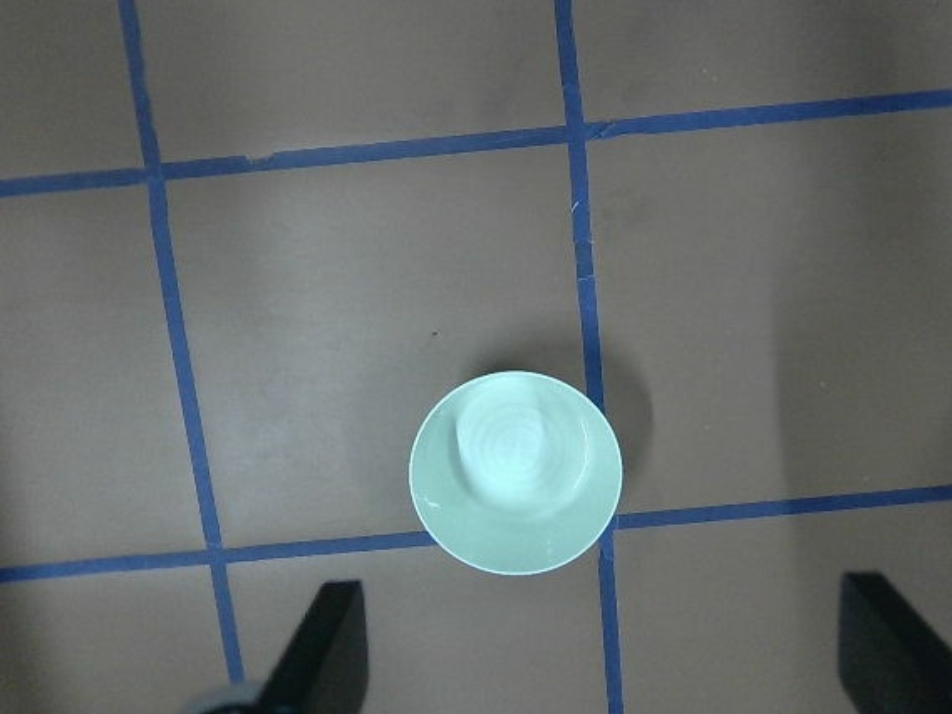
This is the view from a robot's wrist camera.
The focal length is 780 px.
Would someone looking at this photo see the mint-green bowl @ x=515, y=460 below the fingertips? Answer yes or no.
No.
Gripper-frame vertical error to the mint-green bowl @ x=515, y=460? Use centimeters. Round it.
7 centimeters down.
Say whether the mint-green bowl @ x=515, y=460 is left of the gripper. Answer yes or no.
Yes.
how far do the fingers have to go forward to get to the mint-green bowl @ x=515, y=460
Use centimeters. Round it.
Approximately 31 centimeters.
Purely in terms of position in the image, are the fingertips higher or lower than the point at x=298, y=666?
Higher.
